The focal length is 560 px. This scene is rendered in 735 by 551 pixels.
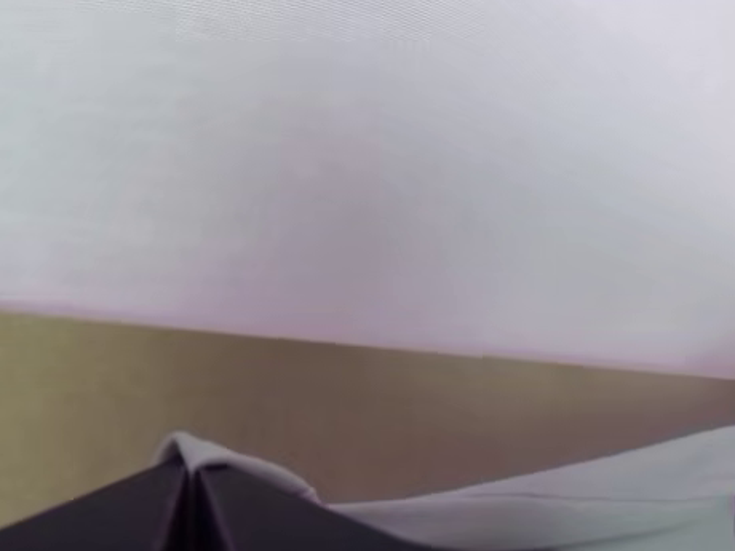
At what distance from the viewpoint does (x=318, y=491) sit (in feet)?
0.634

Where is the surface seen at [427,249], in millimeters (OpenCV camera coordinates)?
(28, -12, 254)

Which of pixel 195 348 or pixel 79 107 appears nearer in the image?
pixel 79 107

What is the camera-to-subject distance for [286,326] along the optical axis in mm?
253

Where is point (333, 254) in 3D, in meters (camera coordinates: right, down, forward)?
(-0.014, -0.009, 0.235)

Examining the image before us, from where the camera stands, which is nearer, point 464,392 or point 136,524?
point 136,524

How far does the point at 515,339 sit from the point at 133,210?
0.237 metres

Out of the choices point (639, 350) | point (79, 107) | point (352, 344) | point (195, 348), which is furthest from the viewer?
point (639, 350)

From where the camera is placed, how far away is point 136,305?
212 mm

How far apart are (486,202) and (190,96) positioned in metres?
0.138

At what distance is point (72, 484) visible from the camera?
0.148 meters

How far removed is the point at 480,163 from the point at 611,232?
0.392 ft

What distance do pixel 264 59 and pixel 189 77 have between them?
0.024 meters

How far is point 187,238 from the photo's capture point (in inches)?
7.93

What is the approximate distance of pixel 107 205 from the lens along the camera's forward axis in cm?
17.8

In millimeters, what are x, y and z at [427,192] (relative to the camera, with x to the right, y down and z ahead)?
(26, -34, 228)

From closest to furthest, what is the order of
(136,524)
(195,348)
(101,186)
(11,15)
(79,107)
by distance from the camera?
1. (136,524)
2. (11,15)
3. (79,107)
4. (101,186)
5. (195,348)

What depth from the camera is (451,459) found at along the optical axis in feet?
0.778

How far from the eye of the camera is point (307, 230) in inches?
8.68

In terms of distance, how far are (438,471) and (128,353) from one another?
0.456 feet

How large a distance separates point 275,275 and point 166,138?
81mm

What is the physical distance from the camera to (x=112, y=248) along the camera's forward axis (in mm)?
191

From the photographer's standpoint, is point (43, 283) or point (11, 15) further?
point (43, 283)
